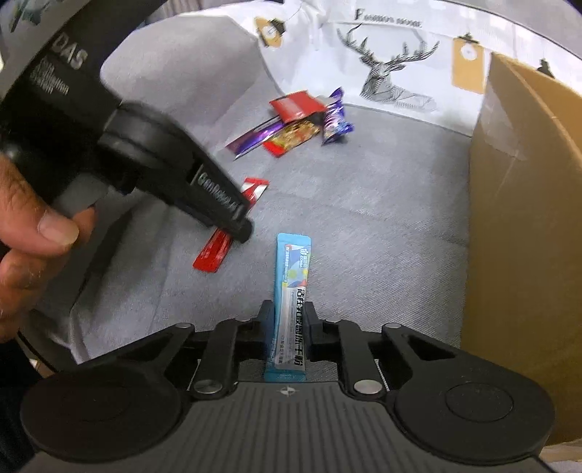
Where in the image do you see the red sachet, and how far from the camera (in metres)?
(215, 251), 0.207 metres

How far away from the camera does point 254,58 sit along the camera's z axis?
0.32m

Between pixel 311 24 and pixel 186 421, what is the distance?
0.60 m

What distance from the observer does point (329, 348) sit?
0.09 m

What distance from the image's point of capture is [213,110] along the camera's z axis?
0.30 m

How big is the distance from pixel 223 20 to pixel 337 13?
10.63 inches

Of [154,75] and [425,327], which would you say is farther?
[154,75]

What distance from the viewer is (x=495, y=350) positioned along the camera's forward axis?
0.331 feet

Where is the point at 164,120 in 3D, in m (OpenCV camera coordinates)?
(-0.043, -0.043, 0.080)

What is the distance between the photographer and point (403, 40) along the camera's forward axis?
14.34 inches

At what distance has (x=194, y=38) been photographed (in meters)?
0.24

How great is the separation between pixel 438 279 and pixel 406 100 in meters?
0.32

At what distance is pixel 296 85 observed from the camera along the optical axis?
1.314 feet

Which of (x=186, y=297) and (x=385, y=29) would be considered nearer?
(x=186, y=297)

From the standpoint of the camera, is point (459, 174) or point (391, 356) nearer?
point (391, 356)

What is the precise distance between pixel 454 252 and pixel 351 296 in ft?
0.33

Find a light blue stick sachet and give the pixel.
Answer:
[293, 276]

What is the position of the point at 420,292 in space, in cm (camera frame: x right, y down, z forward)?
(9.6, 3.5, 18.2)

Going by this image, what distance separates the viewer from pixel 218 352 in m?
0.07
